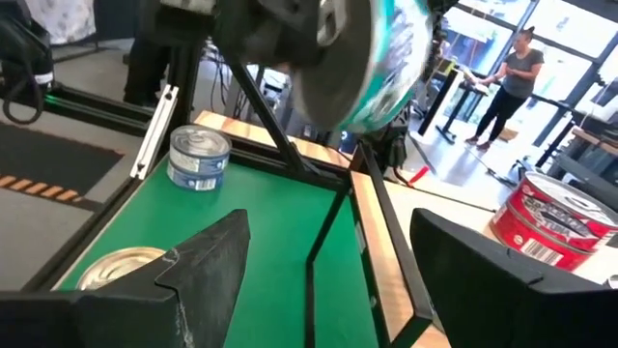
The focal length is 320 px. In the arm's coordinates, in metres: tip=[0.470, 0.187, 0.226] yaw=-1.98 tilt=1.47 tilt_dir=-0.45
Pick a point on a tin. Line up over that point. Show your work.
Tin: pixel (372, 63)
Where the gripper would land: below the picture
Error right in the picture ≈ 0.004 m
Error up in the picture ≈ 0.056 m
Picture right, in the arm's axes = (cos(yaw), sin(yaw)) = (cos(-1.98), sin(-1.98)) = (-0.398, -0.917)
Picture up, in the arm's axes = (-sin(yaw), cos(yaw)) = (0.917, -0.398)
Move = error right * picture right + error up * picture up = 0.004 * (-0.398, -0.917) + 0.056 * (0.917, -0.398) = (0.050, -0.026) m
Target = tip + move = (0.470, 0.187) + (0.050, -0.026) = (0.520, 0.161) m
Length of the move = sqrt(0.050^2 + (-0.026)^2) = 0.056 m
Lined up before the move (within 0.02 m)? 0.056 >= 0.02, so no
